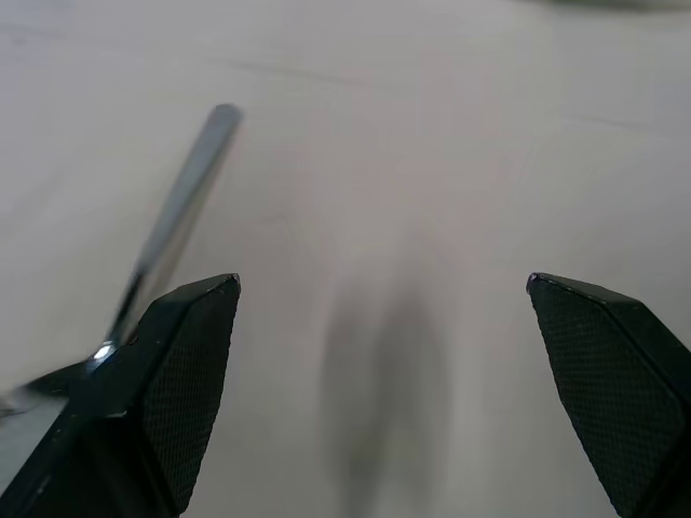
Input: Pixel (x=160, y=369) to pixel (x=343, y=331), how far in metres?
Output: 0.082
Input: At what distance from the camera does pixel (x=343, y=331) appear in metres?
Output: 0.139
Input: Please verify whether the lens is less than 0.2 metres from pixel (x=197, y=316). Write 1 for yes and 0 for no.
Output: 1
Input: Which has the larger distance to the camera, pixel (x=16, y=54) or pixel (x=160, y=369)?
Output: pixel (x=16, y=54)
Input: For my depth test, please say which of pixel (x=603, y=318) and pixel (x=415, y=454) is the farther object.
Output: pixel (x=415, y=454)
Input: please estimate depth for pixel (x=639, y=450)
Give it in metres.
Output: 0.064
